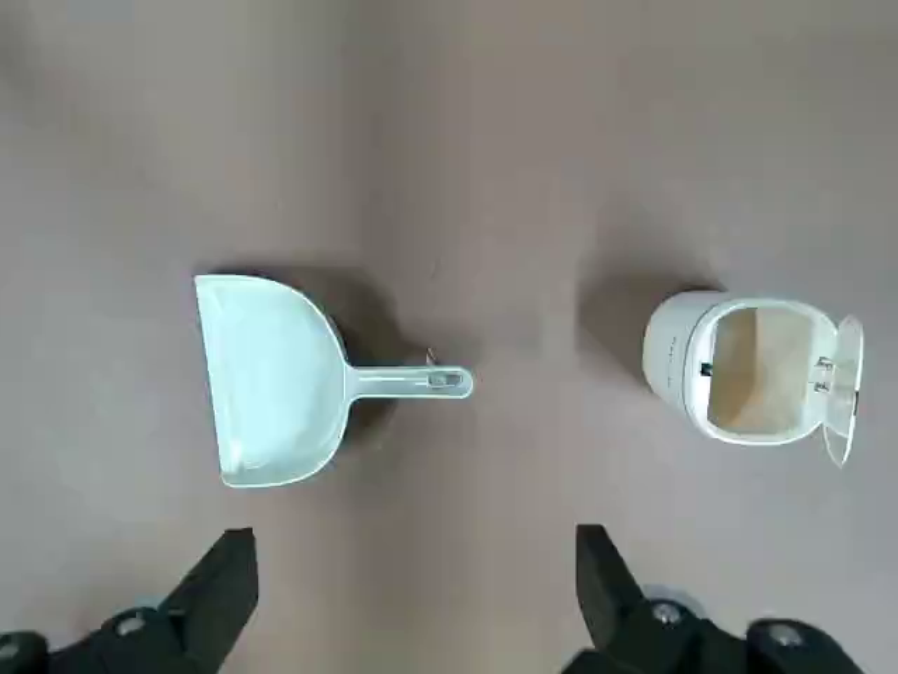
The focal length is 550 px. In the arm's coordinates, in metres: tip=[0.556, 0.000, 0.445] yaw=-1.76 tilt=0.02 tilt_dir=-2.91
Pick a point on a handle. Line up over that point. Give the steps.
Handle: at (369, 382)
Going straight down, the gripper lands at: (440, 335)
Gap right in the image ≈ -0.072 m
Gap up in the image ≈ -0.040 m
Image right, in the arm's axes = (cos(yaw), sin(yaw)) = (cos(-1.76), sin(-1.76)) = (-0.188, -0.982)
Image up, in the arm's axes = (-sin(yaw), cos(yaw)) = (0.982, -0.188)
Move = gap right * image right + gap up * image up = -0.072 * (-0.188, -0.982) + (-0.040) * (0.982, -0.188) = (-0.026, 0.078) m
New position = tip + move = (0.556, 0.000) + (-0.026, 0.078) = (0.530, 0.078) m
Length of the move = sqrt((-0.026)^2 + 0.078^2) = 0.082 m
Lined up before moving (within 0.02 m)? 0.082 >= 0.02, so no
